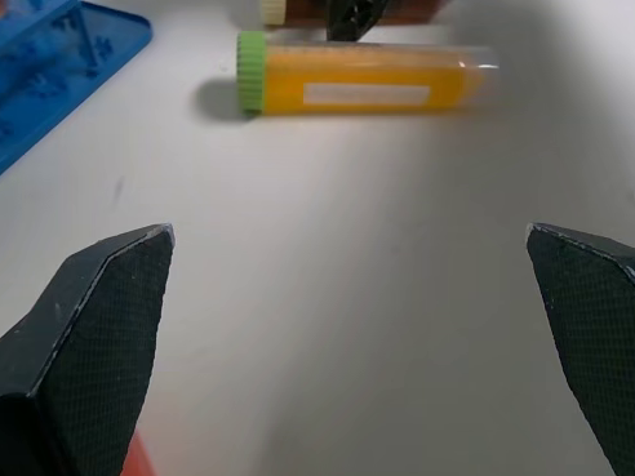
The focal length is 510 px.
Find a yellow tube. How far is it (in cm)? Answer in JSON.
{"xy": [284, 79], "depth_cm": 22.5}
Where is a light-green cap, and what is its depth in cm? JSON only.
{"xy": [249, 41], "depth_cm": 22.0}
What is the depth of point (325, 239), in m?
0.188
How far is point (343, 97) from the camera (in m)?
0.234
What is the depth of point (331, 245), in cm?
18.5
